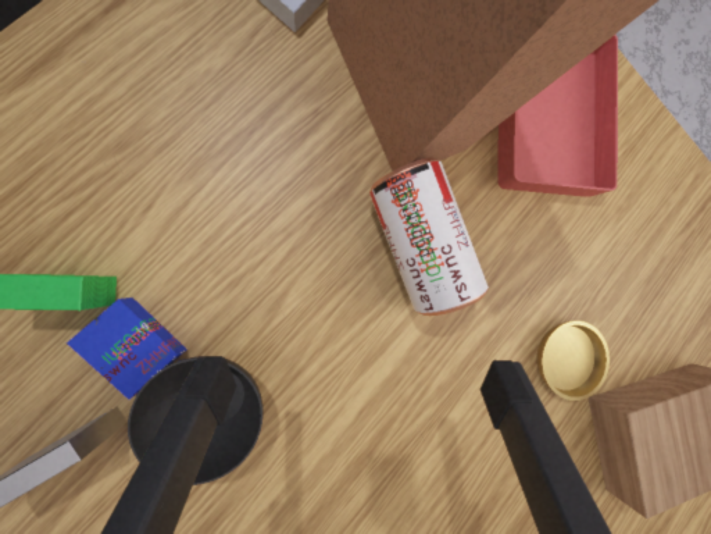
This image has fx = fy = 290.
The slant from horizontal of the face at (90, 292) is 90°.
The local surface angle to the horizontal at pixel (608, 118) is 88°.
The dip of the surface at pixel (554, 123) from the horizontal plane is 0°.
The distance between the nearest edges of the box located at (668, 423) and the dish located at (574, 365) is 11 mm.
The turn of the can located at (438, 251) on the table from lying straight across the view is 68°.
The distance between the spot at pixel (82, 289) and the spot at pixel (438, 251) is 261 mm.
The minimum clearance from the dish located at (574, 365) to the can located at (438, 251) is 108 mm.
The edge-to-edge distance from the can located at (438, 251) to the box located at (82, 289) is 223 mm.
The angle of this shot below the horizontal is 80°.
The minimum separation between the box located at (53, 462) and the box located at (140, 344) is 21 mm.
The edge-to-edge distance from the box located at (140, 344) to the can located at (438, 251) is 195 mm.
